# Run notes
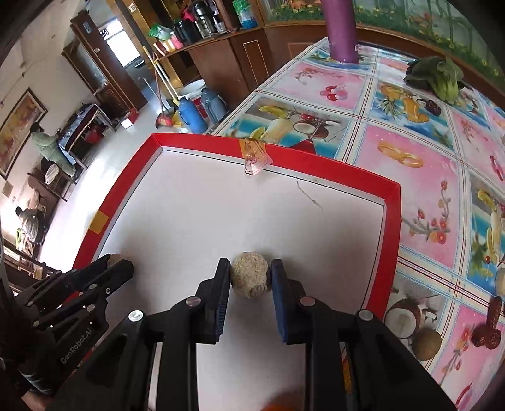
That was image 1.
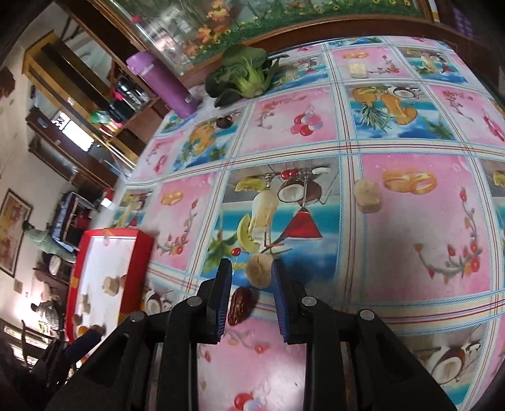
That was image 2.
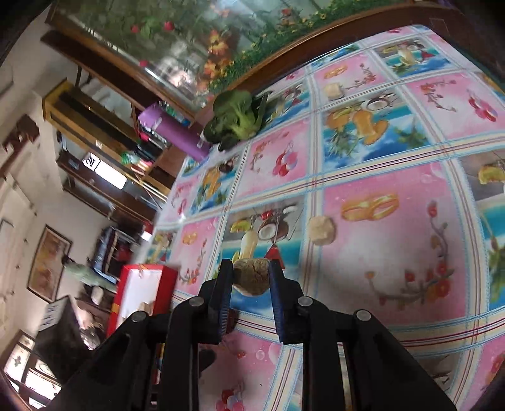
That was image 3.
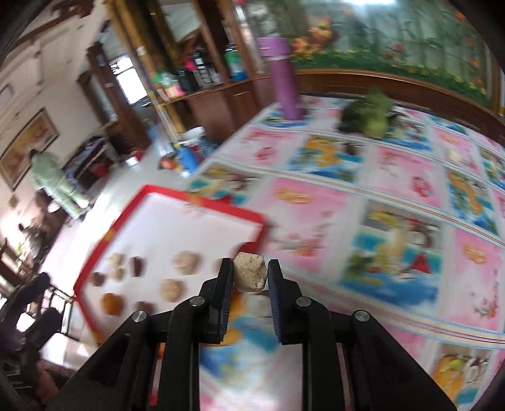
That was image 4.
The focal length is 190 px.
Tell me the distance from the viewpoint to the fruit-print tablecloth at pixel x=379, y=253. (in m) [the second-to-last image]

0.121 meters

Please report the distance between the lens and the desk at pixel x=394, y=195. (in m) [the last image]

0.216 meters

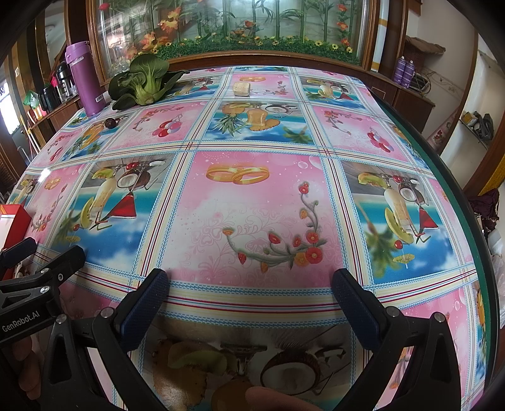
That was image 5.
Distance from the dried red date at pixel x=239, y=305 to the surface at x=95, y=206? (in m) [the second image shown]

4.193 meters

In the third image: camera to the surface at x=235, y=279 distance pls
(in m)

0.119 meters

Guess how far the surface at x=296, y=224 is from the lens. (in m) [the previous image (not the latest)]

0.240 meters

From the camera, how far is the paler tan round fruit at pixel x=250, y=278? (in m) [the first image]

0.107 meters

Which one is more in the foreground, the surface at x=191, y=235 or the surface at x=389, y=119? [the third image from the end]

The surface at x=389, y=119

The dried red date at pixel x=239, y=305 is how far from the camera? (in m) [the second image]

0.134 meters

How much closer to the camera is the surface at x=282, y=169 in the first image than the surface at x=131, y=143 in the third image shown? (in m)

1.669 meters

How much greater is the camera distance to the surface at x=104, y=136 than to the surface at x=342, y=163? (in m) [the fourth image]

2.845 meters

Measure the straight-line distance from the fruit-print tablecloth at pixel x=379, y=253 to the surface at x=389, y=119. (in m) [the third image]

0.155 meters

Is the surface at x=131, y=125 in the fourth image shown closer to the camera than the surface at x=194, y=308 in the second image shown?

No

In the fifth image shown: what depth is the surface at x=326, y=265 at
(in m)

0.117 meters

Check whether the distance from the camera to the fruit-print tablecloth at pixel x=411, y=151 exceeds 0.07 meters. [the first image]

Yes

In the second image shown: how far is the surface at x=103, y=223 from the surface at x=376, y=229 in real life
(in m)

3.383 meters

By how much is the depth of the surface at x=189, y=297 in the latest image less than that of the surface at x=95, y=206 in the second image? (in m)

2.872 meters

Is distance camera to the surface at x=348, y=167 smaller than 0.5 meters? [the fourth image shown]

Yes

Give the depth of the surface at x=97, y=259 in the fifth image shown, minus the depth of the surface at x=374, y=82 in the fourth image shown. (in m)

-0.633 meters

